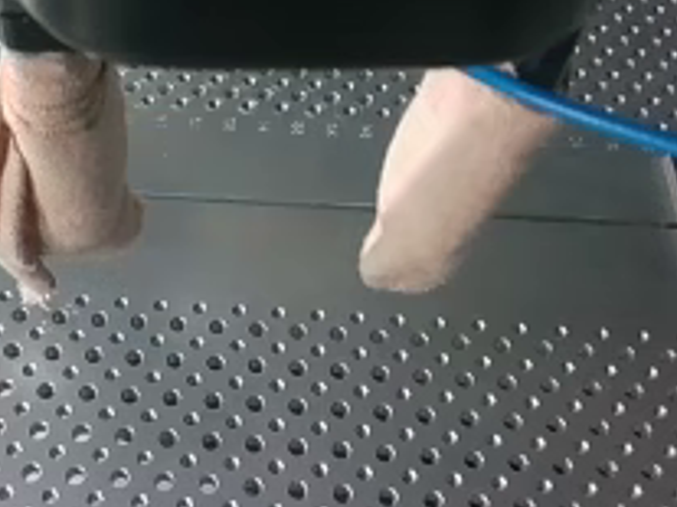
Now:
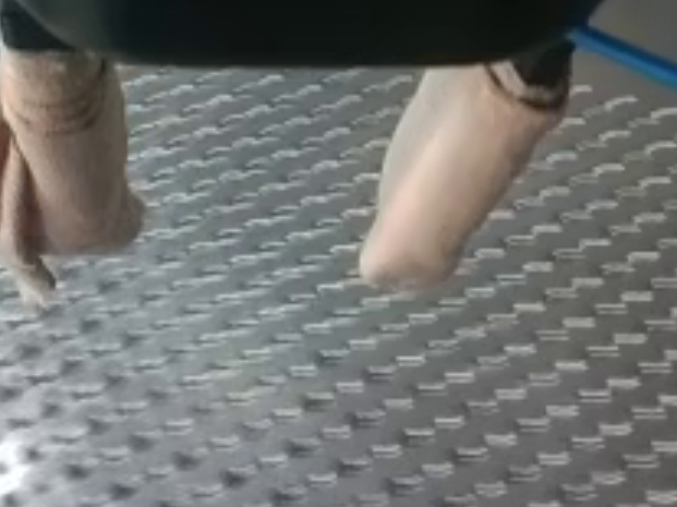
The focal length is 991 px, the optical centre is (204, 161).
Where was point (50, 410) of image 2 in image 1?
out of view
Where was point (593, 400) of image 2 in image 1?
out of view
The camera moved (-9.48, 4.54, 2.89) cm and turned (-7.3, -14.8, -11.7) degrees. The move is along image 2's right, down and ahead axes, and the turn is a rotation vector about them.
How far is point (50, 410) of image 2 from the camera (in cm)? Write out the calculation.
In image 1: out of view, so can't triangulate
Depth ≈ 41.0 cm
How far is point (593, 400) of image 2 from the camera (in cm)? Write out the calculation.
In image 1: out of view, so can't triangulate
Depth ≈ 39.8 cm
